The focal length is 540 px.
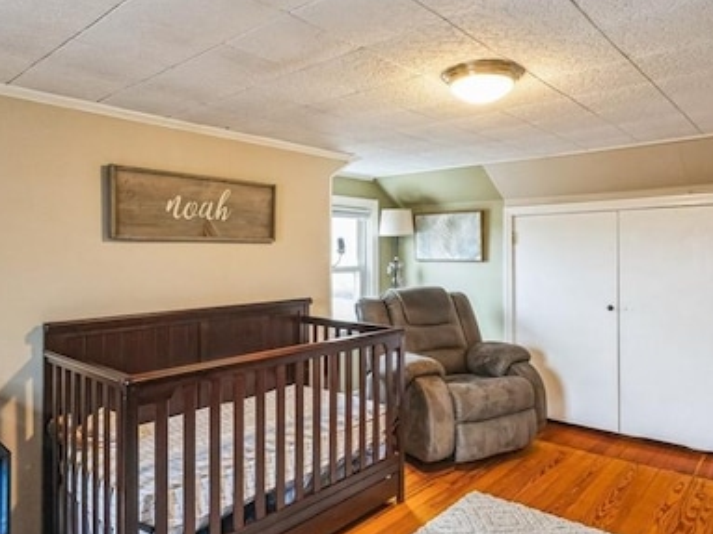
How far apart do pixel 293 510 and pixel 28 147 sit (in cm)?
185

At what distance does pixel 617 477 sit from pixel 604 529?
70 centimetres

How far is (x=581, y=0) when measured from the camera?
56.1 inches

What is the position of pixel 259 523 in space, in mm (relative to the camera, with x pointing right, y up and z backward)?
(-367, -985, -2121)

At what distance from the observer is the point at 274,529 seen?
2176 millimetres

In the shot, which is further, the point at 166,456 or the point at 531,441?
the point at 531,441

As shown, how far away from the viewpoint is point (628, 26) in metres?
1.59

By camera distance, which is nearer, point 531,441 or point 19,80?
point 19,80

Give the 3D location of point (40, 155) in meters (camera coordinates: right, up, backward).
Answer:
(-1.32, 0.47, -2.35)

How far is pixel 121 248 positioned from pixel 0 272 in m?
0.50

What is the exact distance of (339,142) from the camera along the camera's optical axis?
3.26 m

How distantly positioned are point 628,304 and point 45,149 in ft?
11.9

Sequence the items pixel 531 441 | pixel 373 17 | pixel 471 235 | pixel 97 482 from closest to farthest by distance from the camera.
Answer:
pixel 373 17 → pixel 97 482 → pixel 531 441 → pixel 471 235

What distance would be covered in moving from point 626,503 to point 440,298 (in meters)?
1.75

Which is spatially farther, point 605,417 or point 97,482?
point 605,417

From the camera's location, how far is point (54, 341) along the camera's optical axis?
92.1 inches

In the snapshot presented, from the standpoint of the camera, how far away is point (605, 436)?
3855mm

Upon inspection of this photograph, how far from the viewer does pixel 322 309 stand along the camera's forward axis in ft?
11.8

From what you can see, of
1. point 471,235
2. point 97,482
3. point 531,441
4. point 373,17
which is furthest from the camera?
point 471,235

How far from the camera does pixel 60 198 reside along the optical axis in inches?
94.7

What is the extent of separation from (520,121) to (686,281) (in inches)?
69.3

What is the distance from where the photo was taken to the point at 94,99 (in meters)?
2.39

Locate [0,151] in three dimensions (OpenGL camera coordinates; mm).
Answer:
(-1414, 463, -2237)
